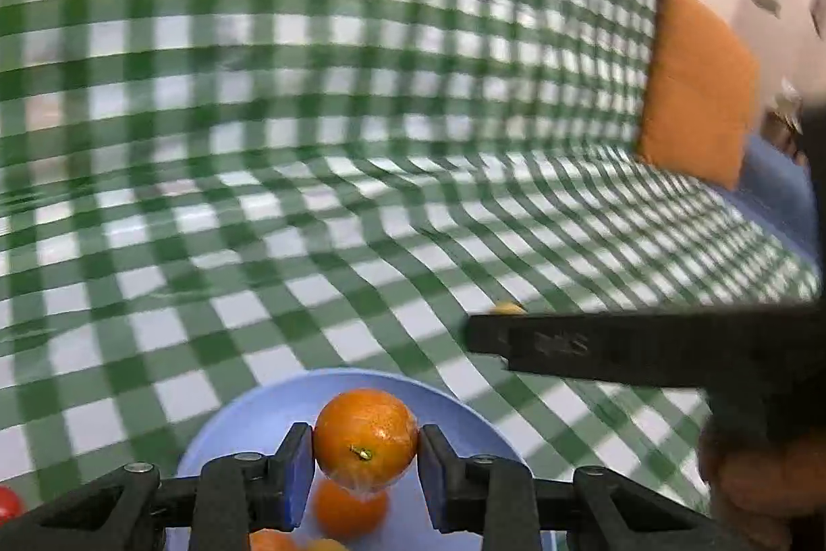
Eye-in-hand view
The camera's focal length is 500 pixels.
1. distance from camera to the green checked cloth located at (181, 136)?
roughly 17.5 inches
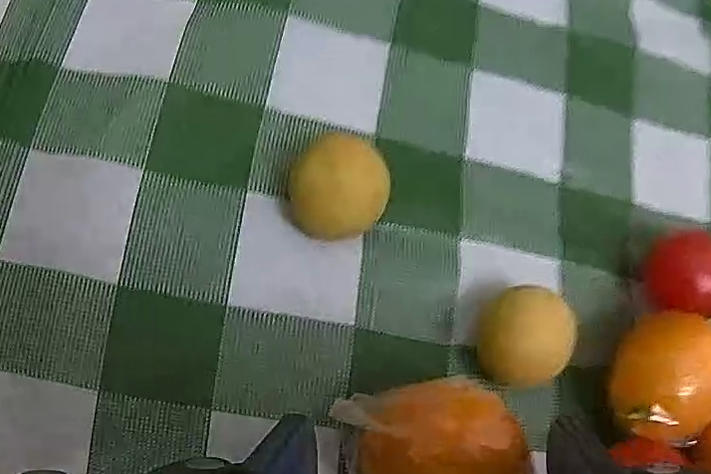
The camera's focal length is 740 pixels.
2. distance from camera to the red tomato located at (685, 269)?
roughly 8.6 inches
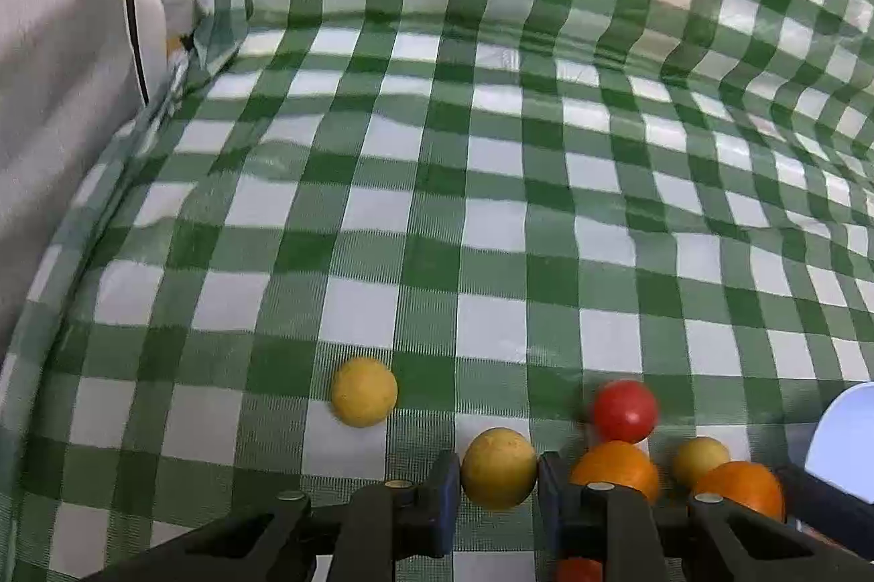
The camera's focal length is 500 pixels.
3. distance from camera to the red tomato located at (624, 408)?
roughly 8.3 inches
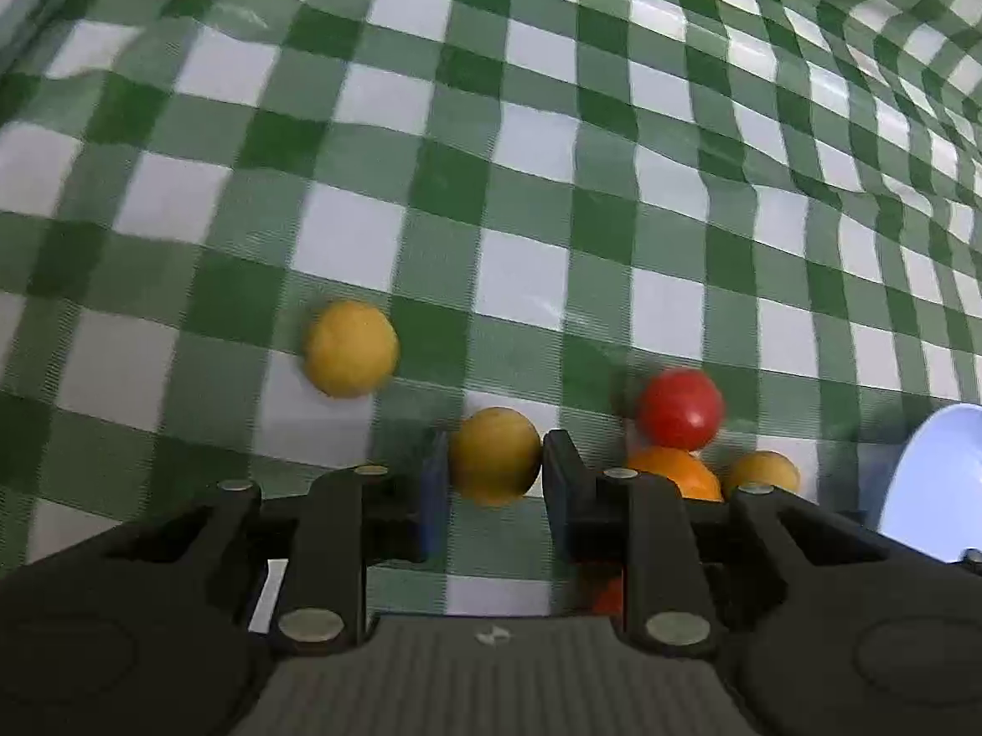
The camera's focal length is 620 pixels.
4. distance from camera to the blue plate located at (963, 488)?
roughly 9.8 inches
